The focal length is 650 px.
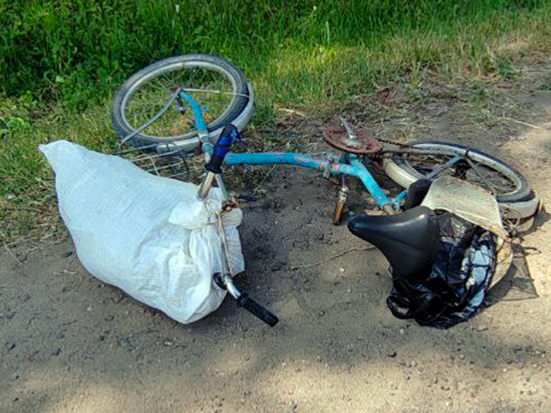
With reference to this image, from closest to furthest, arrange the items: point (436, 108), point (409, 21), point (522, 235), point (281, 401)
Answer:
point (281, 401) → point (522, 235) → point (436, 108) → point (409, 21)

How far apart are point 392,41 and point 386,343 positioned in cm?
296

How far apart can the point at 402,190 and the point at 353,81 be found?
1.27 meters

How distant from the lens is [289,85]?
4401 millimetres

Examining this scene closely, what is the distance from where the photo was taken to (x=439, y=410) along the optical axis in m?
2.26

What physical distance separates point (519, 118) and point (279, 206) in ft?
5.58

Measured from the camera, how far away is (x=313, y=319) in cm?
266

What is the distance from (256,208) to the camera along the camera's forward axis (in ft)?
10.9

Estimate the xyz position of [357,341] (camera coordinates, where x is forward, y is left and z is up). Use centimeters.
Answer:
(255, -32, -53)

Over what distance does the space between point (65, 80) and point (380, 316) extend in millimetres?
3134

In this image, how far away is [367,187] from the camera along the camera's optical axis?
9.75 ft

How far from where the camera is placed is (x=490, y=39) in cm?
487

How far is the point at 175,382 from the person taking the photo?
7.99ft

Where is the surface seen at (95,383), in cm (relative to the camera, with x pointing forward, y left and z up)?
(245, 67, -66)

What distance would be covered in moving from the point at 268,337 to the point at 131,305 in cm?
61

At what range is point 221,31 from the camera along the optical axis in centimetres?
504

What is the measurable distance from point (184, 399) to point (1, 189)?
1.84 metres

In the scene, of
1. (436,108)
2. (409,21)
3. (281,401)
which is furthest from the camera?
(409,21)

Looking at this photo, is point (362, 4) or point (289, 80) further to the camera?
point (362, 4)

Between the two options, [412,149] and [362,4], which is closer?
[412,149]

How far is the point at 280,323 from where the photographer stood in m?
2.65

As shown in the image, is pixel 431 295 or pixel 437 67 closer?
pixel 431 295

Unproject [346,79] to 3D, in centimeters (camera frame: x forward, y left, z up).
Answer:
(441, -48, 86)
